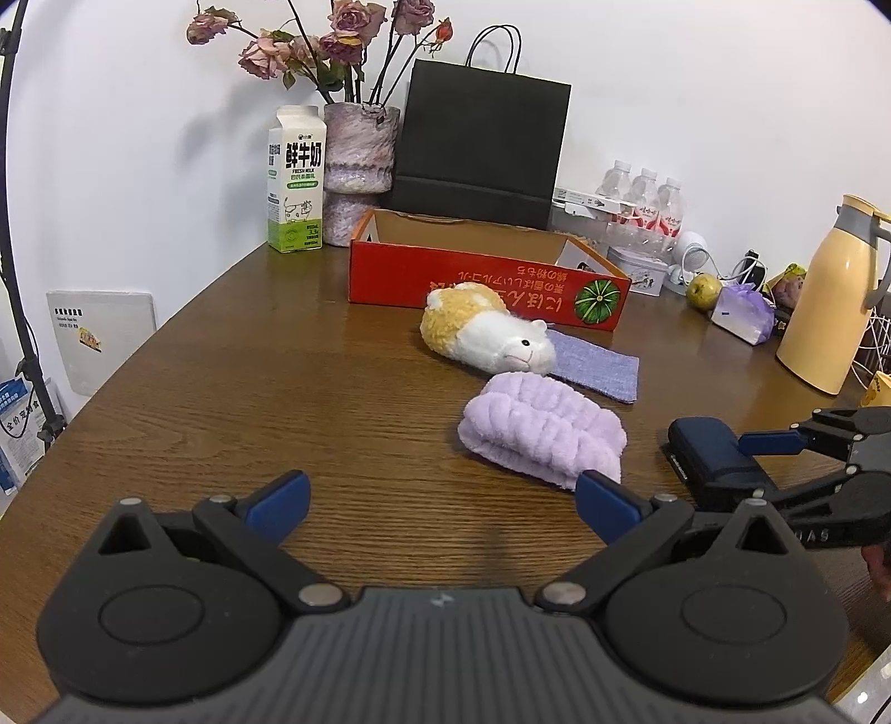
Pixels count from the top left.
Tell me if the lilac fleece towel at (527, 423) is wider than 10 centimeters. no
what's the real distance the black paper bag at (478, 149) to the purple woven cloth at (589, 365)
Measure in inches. ~15.5 inches
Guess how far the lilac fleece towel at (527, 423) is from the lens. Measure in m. ~0.225 meters
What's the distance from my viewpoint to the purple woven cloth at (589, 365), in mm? ~385 millimeters
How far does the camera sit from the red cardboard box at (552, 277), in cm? ~43.7 centimeters
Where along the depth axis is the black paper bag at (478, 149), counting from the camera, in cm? ~57.3 centimeters
